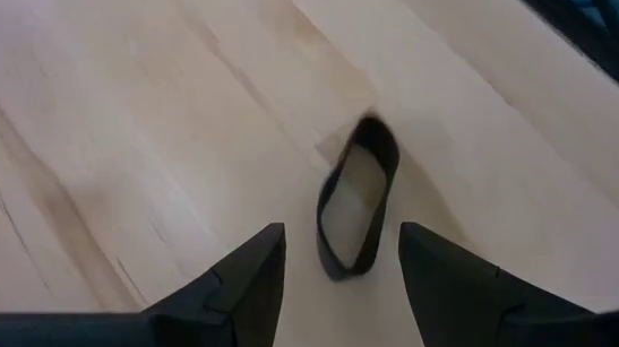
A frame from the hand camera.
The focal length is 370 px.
(1) What's the z-distance of the surface at x=302, y=294 from the camera, in centimetres?
Solution: ~12.7 cm
(2) Find the depth of the surface at x=575, y=170. (Unit: centimetres)
Solution: ~15.2 cm
(3) In this picture, how far from the camera is the surface at x=550, y=145, in centimetres?
Solution: ~15.5 cm
(4) what depth is the surface at x=486, y=277 at
(Unit: centimetres)
Solution: ~7.0 cm
